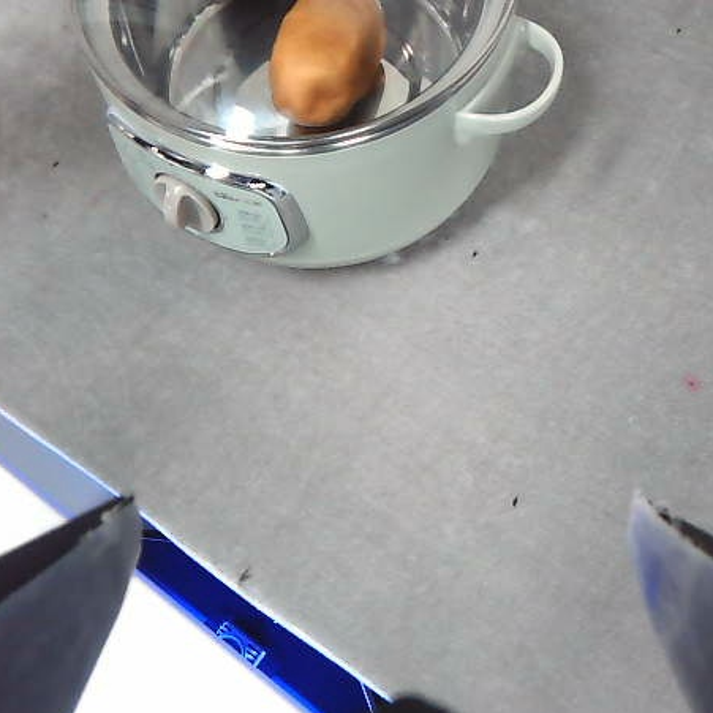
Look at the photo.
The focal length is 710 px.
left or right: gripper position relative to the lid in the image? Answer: right
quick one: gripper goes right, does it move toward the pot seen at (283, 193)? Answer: no
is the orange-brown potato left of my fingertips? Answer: yes
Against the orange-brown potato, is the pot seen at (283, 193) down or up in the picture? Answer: down
